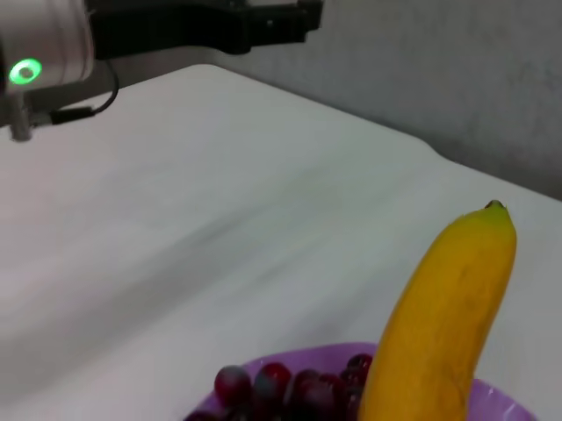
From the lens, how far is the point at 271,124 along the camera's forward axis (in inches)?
26.87

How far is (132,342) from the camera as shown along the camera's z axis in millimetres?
388

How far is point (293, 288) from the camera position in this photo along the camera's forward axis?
0.435m

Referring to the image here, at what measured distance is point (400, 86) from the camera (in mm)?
652

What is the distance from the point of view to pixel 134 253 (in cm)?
46.9

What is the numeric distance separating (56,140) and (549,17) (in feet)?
1.797

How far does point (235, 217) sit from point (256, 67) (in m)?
0.380

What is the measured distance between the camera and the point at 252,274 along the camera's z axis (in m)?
0.450

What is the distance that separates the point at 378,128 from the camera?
0.678 meters

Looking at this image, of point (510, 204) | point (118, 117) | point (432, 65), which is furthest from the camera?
point (118, 117)

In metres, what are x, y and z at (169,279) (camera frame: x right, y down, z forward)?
(-0.097, 0.056, 0.443)

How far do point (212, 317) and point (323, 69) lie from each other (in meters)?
0.435

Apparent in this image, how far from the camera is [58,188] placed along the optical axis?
555mm

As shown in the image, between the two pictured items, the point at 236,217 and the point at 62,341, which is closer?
the point at 62,341

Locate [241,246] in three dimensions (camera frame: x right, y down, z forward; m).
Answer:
(-0.041, 0.032, 0.479)

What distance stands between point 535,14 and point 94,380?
1.633 feet

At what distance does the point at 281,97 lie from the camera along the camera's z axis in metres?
0.755

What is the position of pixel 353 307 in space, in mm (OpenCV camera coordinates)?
(52, 75, 419)

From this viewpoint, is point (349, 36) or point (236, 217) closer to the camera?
point (236, 217)

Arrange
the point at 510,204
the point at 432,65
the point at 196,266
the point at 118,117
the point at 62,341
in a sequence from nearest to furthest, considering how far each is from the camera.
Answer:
the point at 62,341, the point at 196,266, the point at 510,204, the point at 432,65, the point at 118,117

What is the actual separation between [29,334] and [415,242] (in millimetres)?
326

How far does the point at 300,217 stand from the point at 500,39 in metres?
0.272

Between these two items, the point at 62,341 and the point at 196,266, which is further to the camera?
the point at 196,266
